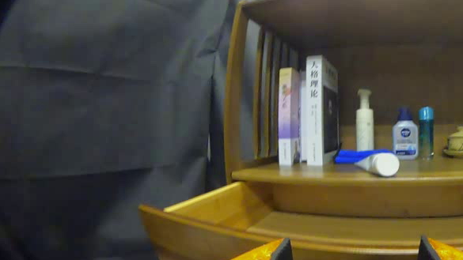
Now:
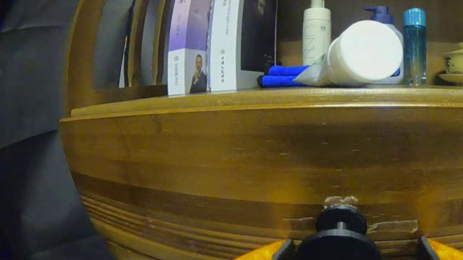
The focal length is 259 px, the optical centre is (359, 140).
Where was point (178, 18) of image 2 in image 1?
[283, 118]
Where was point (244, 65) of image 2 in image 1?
[325, 150]
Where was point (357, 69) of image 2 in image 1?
[383, 170]
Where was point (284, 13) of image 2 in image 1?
[342, 103]
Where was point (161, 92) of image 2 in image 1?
[276, 161]
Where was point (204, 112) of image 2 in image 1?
[327, 183]
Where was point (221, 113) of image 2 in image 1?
[334, 184]
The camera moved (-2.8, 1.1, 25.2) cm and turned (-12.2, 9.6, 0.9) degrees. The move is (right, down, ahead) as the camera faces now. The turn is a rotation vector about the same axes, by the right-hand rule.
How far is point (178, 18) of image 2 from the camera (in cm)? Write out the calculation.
Same point in image 1: (283, 118)
Lens distortion: too large to triangulate
Depth by eye: about 22.2 cm
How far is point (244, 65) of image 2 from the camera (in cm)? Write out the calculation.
Same point in image 1: (325, 150)
Lens distortion: too large to triangulate
Depth by eye: about 27.2 cm
